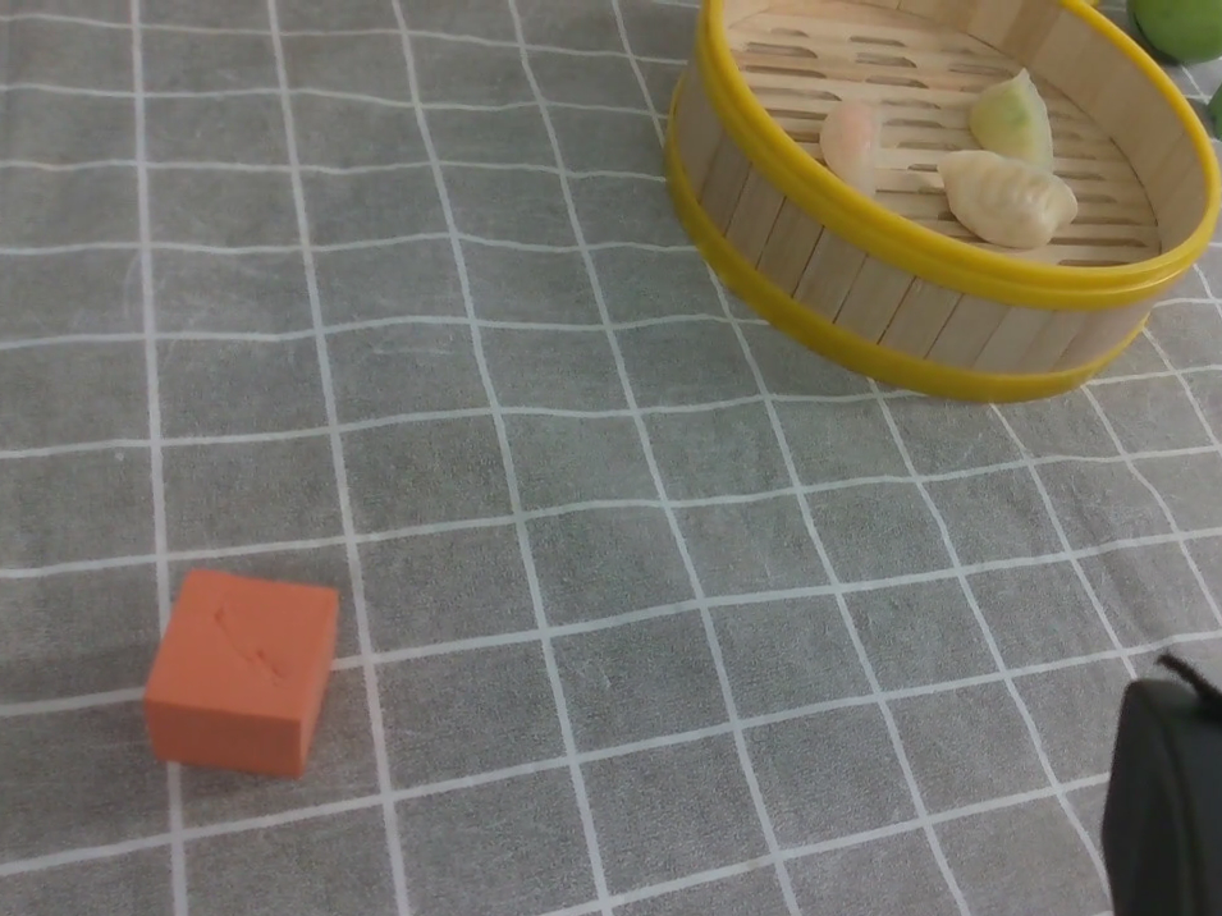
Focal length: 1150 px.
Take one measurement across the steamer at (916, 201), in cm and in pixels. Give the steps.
Actual size ≈ 21.9 cm
Edge pixels: (673, 201), (1221, 201)
Apparent size = 1221 - 673 = 548 px
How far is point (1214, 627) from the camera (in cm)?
43.1
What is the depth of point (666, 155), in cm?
48.5
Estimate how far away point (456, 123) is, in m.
0.464
